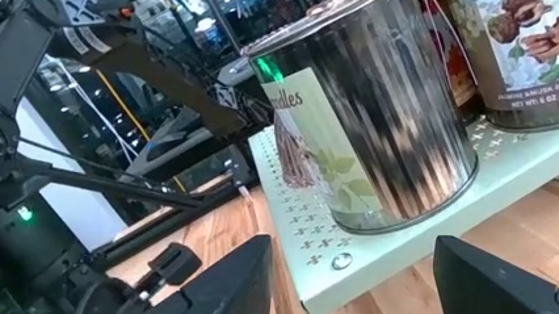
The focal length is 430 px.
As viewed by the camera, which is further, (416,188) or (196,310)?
(416,188)

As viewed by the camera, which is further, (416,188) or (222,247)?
(222,247)

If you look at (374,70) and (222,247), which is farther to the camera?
(222,247)

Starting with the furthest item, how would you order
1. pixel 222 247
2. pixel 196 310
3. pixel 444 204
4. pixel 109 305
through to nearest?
pixel 222 247
pixel 109 305
pixel 444 204
pixel 196 310

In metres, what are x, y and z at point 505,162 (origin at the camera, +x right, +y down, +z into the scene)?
(0.103, 0.002, 0.184)

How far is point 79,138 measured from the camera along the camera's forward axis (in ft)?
12.491

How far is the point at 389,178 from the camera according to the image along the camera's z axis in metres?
0.172

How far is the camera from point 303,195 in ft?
0.875

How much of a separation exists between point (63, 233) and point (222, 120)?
16.00 inches

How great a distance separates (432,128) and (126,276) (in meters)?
0.669

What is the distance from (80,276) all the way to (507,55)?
326 millimetres

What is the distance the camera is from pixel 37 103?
368.3 centimetres

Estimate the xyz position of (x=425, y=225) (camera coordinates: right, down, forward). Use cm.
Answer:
(6.2, 2.9, 17.5)

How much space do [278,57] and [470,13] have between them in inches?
3.59

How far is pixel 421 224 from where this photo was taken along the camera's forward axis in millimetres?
176

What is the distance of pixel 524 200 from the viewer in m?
0.368

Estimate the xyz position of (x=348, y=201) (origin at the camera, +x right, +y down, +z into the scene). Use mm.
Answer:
(30, 20, 184)

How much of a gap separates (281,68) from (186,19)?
3.858 meters

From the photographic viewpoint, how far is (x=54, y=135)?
12.321ft

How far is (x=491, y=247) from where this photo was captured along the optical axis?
33.7 cm

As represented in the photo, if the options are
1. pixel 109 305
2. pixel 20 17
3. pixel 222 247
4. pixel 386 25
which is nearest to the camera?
pixel 386 25

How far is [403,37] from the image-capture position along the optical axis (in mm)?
159

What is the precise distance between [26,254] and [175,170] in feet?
2.803
